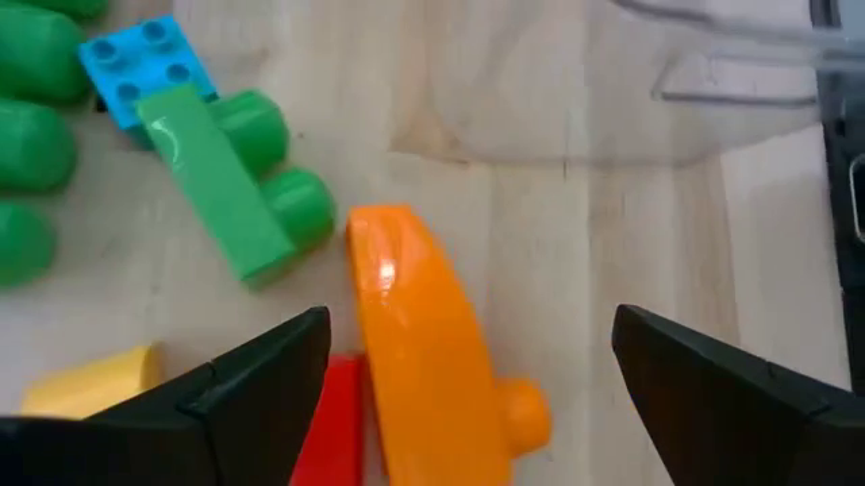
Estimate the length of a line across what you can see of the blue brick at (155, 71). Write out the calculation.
Physical span ≈ 3.2 cm
Opposite edges: (104, 103), (193, 48)
Apparent span = √((193 − 104)² + (103 − 48)²) = 105 px
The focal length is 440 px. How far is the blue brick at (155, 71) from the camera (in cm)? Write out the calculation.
Depth = focal length × physical span ÷ apparent span = 440 × 3.2 ÷ 105 = 13.4 cm
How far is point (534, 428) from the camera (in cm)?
14.5
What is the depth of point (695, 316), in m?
0.193
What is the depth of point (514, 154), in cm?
18.6
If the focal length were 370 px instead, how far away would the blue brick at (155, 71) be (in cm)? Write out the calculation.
Depth = focal length × physical span ÷ apparent span = 370 × 3.2 ÷ 105 = 11.3 cm
